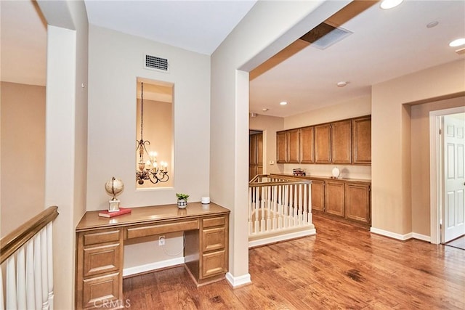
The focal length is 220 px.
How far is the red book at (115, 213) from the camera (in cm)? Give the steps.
Edge pixels: (98, 215), (131, 210)
Real size: about 33.9 cm
Size in pixels = sqrt((131 - 98)^2 + (215 - 210)^2) = 33 px
Depth = focal length * real size / size in pixels = 220 * 33.9 / 33 = 226.0 cm
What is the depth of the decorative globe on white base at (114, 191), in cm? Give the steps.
Edge pixels: (113, 176), (113, 212)
Real size: about 36.6 cm
Size in pixels = 212 - 176 = 36 px
Depth = focal length * real size / size in pixels = 220 * 36.6 / 36 = 223.7 cm
